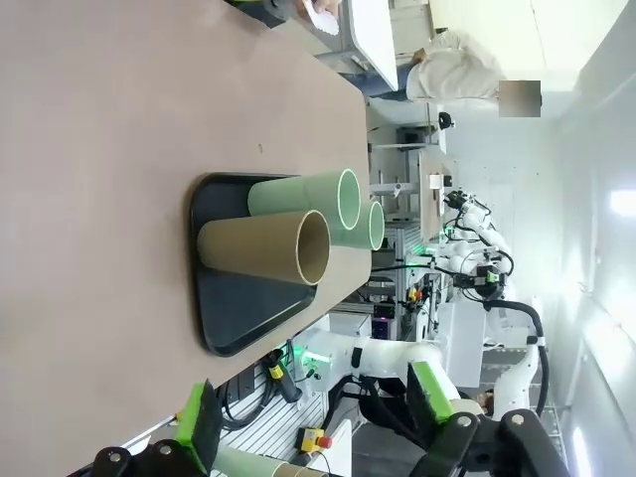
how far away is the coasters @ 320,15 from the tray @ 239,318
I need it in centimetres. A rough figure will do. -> roughly 57 cm
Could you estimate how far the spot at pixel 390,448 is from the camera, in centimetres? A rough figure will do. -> Somewhere near 353 cm.
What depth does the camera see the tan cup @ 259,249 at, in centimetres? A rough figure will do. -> Somewhere near 40 cm.
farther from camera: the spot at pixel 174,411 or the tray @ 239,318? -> The farther one is the tray @ 239,318.
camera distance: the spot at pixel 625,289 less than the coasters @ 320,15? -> nope
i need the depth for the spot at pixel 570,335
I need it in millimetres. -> Estimated at 3688 mm.
